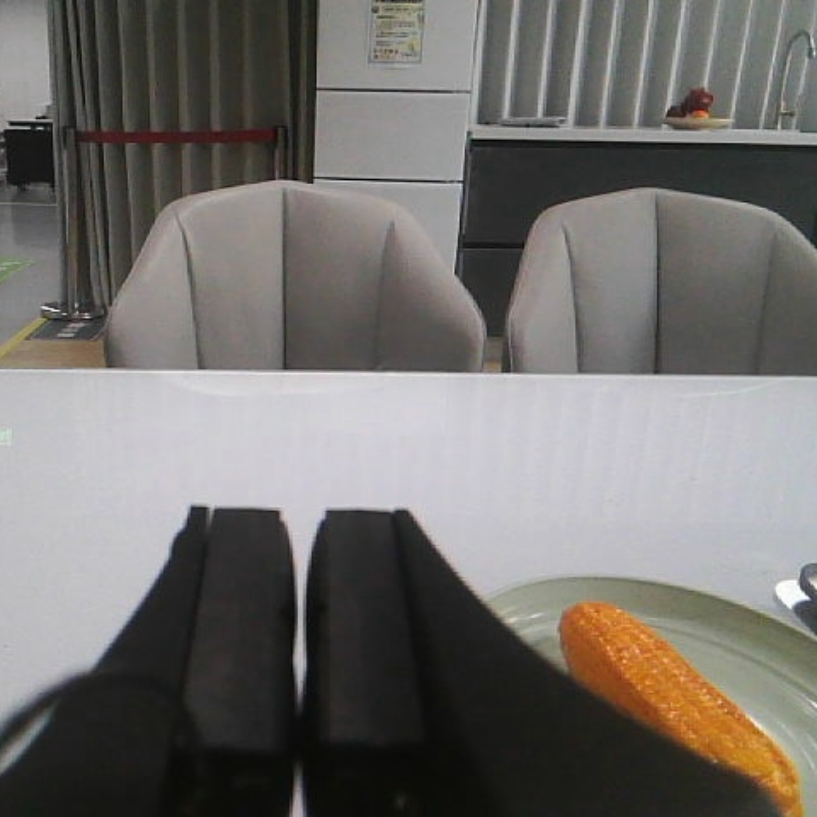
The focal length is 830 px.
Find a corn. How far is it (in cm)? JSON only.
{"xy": [669, 690], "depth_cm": 34.3}
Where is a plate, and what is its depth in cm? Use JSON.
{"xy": [746, 632], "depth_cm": 42.1}
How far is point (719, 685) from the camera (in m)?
0.402
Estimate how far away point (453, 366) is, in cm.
108.6
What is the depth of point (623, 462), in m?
0.678
